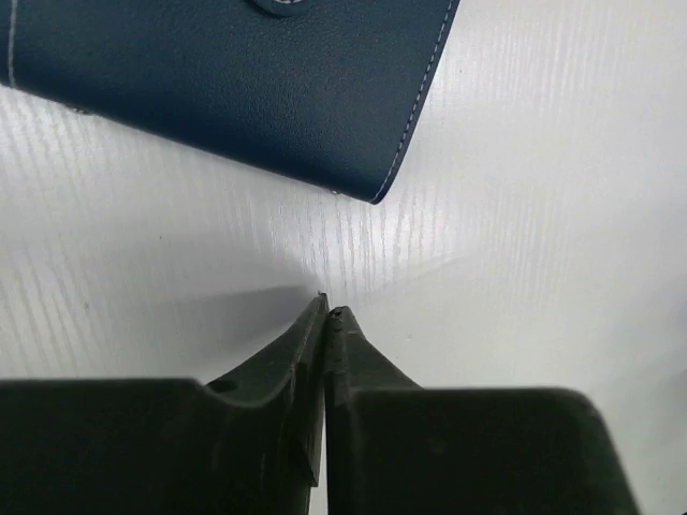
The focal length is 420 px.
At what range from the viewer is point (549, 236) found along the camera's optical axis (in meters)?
0.194

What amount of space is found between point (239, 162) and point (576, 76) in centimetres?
14.3

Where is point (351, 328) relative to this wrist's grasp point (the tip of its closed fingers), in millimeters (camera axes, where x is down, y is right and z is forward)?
(0, 8, -31)

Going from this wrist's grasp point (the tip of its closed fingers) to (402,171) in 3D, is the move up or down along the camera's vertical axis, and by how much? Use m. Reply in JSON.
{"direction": "up", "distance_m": 0.052}

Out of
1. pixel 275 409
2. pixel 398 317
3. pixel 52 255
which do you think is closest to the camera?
pixel 275 409

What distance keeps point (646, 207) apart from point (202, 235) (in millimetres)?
218

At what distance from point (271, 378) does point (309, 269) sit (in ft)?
0.237

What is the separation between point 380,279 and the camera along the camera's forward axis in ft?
0.543

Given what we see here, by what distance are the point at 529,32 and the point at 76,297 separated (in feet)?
0.593

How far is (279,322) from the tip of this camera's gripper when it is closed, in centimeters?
1.9

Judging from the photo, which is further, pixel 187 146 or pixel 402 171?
pixel 402 171

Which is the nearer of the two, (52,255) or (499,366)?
(52,255)

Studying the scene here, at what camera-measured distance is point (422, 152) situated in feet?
0.507

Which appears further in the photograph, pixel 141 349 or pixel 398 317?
pixel 398 317

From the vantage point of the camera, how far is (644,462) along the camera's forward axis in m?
0.308

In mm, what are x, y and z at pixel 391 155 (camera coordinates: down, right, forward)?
(-33, 14, 130)

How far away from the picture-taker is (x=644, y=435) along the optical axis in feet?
0.969

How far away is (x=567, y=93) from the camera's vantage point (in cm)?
17.1

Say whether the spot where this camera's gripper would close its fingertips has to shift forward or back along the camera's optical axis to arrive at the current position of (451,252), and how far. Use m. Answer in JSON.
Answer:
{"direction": "forward", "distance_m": 0.026}

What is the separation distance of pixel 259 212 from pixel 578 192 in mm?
146

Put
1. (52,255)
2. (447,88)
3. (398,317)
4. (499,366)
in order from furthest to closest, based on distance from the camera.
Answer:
(499,366), (398,317), (447,88), (52,255)

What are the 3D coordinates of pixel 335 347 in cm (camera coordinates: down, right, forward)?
(2.1, -0.3, 10.5)

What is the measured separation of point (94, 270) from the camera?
0.410ft

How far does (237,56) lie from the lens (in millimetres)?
104

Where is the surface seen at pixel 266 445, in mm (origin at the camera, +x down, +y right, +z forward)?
(27, -12, 62)

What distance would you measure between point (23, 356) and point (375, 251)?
0.389ft

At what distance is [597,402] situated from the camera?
257 mm
